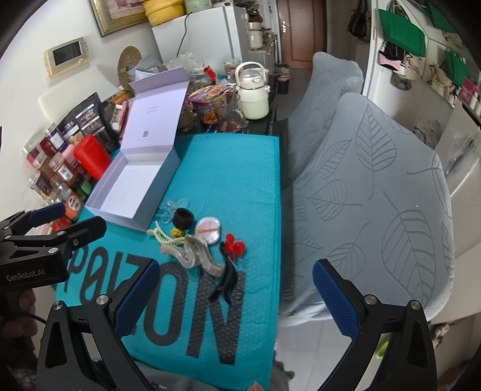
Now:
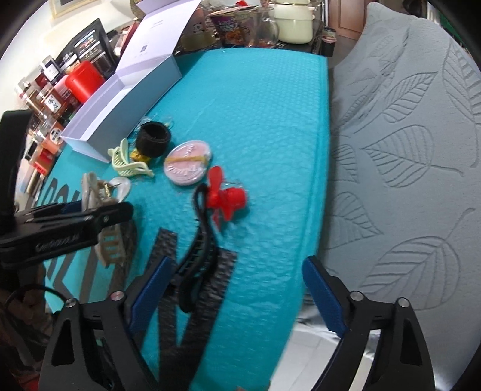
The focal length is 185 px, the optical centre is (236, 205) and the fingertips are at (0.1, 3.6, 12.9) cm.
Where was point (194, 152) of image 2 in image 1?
[211, 225]
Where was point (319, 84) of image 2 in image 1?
[274, 166]
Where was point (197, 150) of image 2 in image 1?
[212, 223]
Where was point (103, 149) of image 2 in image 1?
[142, 223]
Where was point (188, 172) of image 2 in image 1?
[211, 237]
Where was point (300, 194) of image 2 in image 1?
[270, 238]
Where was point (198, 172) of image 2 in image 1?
[217, 236]
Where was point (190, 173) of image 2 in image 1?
[212, 238]
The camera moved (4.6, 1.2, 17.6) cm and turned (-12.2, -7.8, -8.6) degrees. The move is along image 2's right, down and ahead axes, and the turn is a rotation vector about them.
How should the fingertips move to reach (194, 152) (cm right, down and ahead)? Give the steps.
In image 1: (211, 225)
Lens distortion: small
Corrected for the turn = (211, 225) rotated by (12.2, 7.8, 8.6) degrees = (237, 183)
Disparity in x = 237 − 194 = 43 px
Pixels from centre = 237 − 236 = 1 px
Depth = (focal length × move right − pixels from centre × move ahead) ÷ disparity = (185 × 4.6 − 1 × 17.6) ÷ 43 = (851 − 17.6) ÷ 43 = 833.4 ÷ 43 = 19.4 cm
Right of the camera ≈ -4.6 cm
Down from the camera ≈ -5.7 cm
Offset = (right, down, depth) − fingertips = (-4.6, -5.7, 19.4) − (0.1, 3.6, 12.9) = (-4.7, -9.3, 6.5) cm
Between the fingers? no
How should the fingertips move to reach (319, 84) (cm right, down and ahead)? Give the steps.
In image 1: (274, 166)
Lens distortion: too large to triangulate
Estimated depth ≈ 20.2 cm
Right of the camera ≈ 11.6 cm
Down from the camera ≈ -17.0 cm
Offset = (right, down, depth) − fingertips = (11.6, -17.0, 20.2) − (0.1, 3.6, 12.9) = (11.5, -20.6, 7.3) cm
Between the fingers? no
